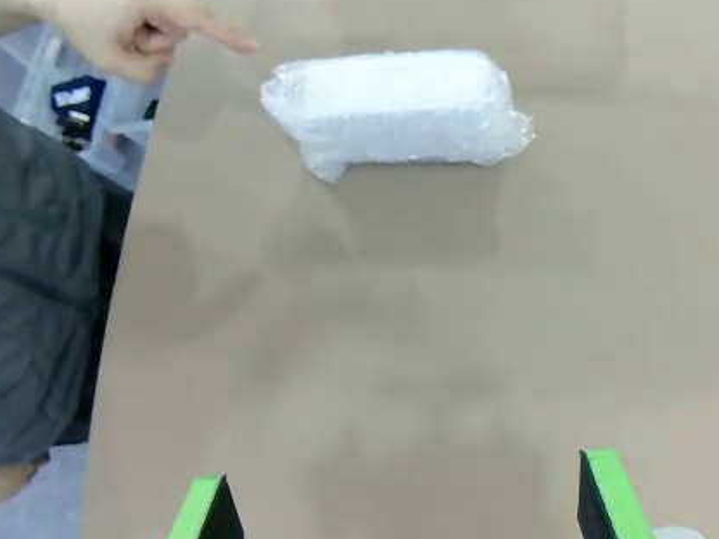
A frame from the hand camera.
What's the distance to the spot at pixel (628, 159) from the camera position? Around 45.1 centimeters.
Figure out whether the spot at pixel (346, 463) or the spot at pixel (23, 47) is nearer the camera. The spot at pixel (346, 463).
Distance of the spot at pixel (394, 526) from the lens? Around 41.9 centimeters.
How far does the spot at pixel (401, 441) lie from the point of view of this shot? Around 43.4 centimeters.
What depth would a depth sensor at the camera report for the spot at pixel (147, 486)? Around 46.5 centimeters.
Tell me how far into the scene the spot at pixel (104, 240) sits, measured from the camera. Around 66.4 centimeters.
